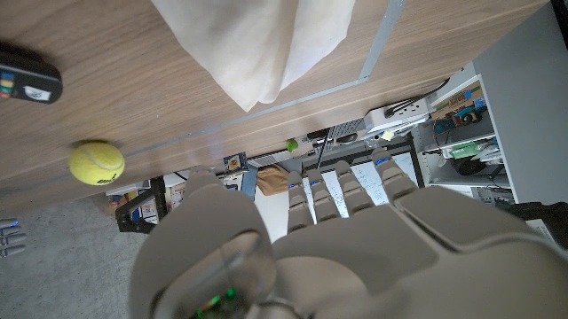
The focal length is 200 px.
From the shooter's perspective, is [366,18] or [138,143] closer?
[366,18]

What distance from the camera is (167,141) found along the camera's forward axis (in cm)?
39.9

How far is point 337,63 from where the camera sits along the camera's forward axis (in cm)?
26.8

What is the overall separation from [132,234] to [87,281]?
0.30 m

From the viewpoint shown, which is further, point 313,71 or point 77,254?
point 77,254

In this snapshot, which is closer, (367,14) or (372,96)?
(367,14)

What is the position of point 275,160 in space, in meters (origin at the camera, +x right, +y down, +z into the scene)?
(-0.059, -0.050, 1.241)

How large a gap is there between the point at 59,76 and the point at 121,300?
1.34 meters

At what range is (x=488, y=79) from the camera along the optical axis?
45.22 inches

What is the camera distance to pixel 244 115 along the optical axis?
361mm

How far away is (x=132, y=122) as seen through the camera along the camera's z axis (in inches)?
11.44

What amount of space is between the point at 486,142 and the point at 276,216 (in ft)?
6.37

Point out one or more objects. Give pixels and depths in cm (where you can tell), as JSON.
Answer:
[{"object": "ball", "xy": [96, 164], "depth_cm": 30.2}, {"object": "remote", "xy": [28, 81]}, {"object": "cheesecloth", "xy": [267, 44]}]

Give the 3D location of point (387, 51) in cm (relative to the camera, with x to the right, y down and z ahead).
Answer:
(14.0, -14.8, 26.9)

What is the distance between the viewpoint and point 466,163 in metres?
1.73

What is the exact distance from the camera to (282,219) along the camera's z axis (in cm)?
237.5

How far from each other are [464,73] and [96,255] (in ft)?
7.75

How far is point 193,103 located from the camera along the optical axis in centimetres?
27.9
